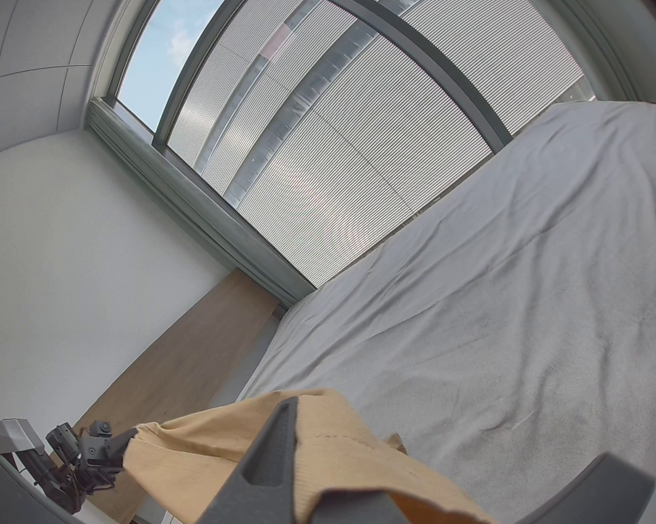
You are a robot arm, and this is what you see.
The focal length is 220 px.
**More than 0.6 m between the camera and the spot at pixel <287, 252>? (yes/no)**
yes

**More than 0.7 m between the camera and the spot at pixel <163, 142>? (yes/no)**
yes

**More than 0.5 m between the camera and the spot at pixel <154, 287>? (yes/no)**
yes

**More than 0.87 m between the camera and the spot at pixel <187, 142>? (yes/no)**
yes

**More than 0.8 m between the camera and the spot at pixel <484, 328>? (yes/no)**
no

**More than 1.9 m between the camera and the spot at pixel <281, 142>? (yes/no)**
no

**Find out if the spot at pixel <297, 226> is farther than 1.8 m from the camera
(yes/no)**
no

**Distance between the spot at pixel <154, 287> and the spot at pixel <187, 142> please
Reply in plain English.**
The direct distance between the spot at pixel <154, 287> and the spot at pixel <187, 142> works out to 1.05 m.

